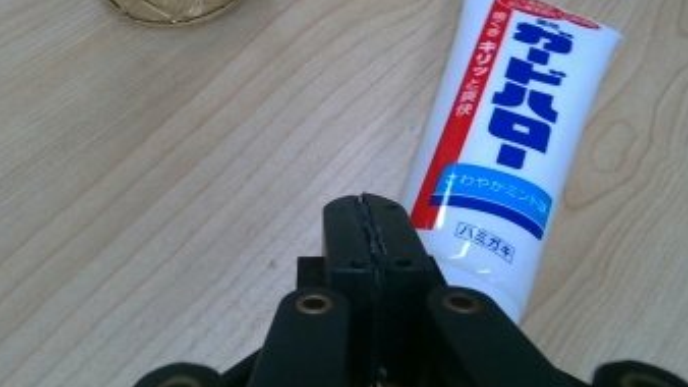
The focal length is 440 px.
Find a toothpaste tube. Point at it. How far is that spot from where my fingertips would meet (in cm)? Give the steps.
Where the fingertips would meet: pixel (353, 215), depth ≈ 11.2 cm
Toothpaste tube: pixel (493, 147), depth ≈ 13.7 cm
Forward = object depth - fingertip depth = 13.7 - 11.2 = 2.5 cm
Right of the fingertips ≈ 4.6 cm
Down from the fingertips ≈ -2.1 cm
Straight-line distance = sqrt(forward^2 + right^2 + down^2) = sqrt(2.5^2 + 4.6^2 + (-2.1)^2) = 5.6 cm
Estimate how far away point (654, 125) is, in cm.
16.1
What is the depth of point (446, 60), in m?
0.172
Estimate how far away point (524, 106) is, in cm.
14.2
